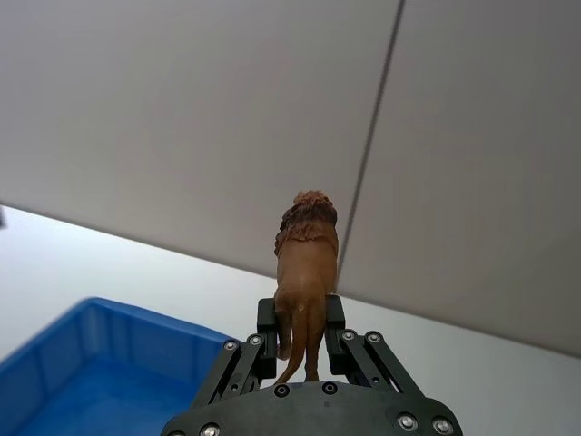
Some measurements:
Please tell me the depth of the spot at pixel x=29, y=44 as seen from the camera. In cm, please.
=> about 54.4 cm
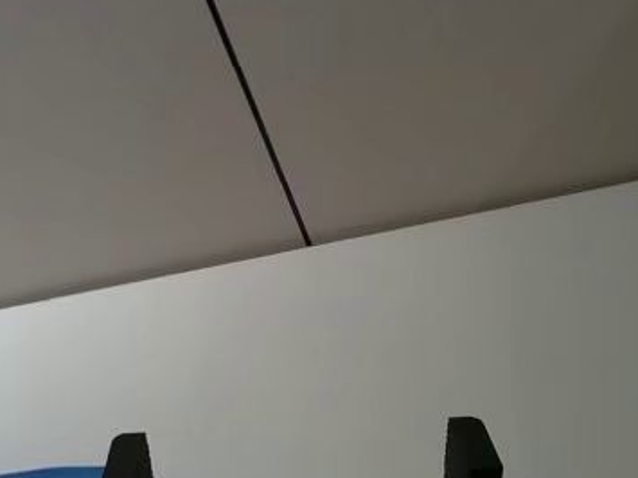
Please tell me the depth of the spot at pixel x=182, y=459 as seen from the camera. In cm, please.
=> about 44.5 cm
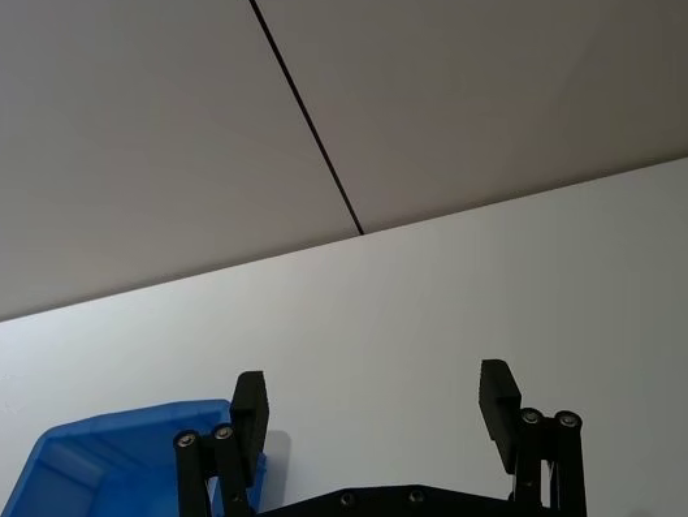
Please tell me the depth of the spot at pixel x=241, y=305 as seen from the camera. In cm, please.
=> about 55.5 cm
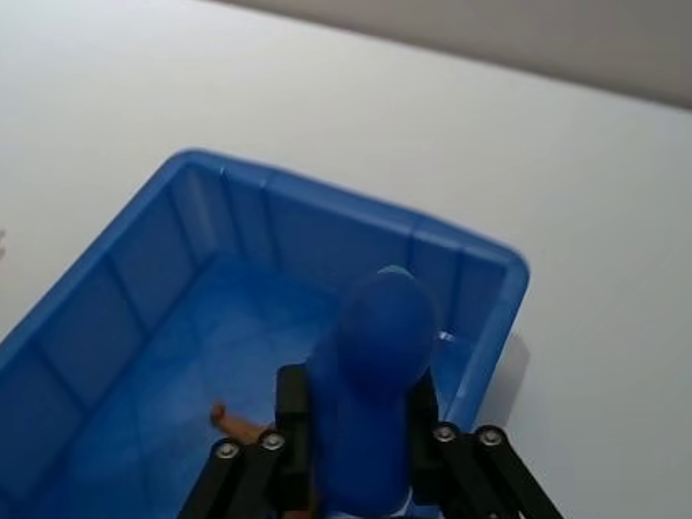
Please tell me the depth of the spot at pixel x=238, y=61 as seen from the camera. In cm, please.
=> about 49.2 cm
